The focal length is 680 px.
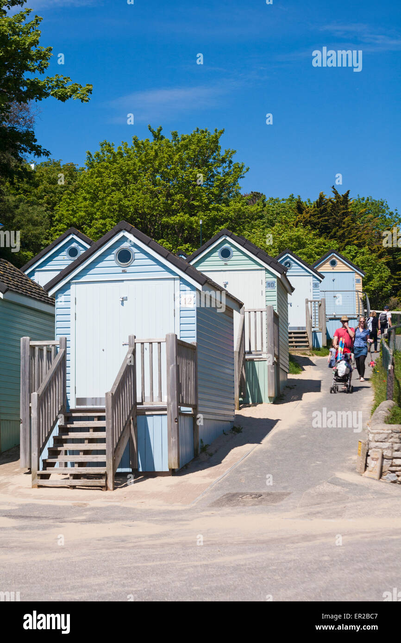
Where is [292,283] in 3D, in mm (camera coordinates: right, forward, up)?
(4692, 34906, 1927)

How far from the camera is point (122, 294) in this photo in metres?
14.2

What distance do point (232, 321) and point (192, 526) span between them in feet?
30.3

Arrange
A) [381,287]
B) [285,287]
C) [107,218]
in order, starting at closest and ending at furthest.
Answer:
[285,287], [107,218], [381,287]

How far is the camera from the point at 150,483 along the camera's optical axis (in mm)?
12250

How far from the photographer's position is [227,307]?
1661 centimetres

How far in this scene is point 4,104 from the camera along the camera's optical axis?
890 inches

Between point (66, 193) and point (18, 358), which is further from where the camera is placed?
point (66, 193)

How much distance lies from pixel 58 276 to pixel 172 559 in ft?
28.2

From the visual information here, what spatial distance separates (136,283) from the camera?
1412 cm

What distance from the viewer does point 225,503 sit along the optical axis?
10.6 meters

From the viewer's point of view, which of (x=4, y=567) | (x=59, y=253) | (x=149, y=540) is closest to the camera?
(x=4, y=567)

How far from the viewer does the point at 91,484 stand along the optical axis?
38.9 feet

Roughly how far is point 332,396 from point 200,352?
20.2 feet

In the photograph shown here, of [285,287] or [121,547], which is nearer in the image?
[121,547]

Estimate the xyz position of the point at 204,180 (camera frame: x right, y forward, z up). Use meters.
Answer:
(0.31, 48.69, 10.04)

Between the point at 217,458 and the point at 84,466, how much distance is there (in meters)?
2.70

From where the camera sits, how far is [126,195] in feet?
152

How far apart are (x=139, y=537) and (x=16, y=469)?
274 inches

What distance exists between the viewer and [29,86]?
2356 cm

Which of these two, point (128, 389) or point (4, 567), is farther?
point (128, 389)

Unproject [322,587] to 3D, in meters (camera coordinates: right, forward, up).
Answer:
(0.99, 5.57, -2.17)
